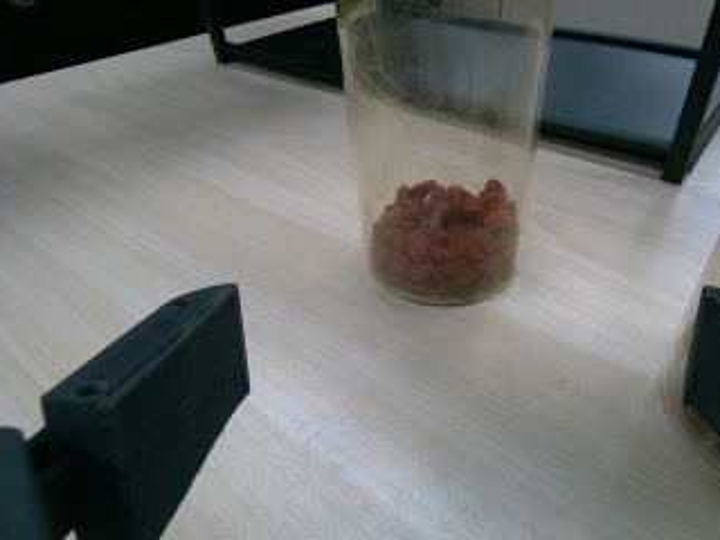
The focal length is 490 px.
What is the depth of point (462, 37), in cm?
13.1
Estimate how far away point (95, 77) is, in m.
0.41
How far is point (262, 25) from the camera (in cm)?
54.9
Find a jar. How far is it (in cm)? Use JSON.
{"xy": [442, 59], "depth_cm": 13.5}
